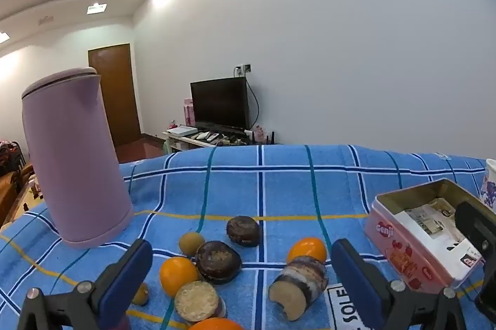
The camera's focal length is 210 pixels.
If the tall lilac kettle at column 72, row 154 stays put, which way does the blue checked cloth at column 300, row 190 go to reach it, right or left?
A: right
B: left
B

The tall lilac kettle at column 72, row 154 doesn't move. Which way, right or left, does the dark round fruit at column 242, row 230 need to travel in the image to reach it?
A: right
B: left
B

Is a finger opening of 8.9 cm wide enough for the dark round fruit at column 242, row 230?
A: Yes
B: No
A

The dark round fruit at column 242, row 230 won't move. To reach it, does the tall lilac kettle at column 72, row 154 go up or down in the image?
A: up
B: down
B

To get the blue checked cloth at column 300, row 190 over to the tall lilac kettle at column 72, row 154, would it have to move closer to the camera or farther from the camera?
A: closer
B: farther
A

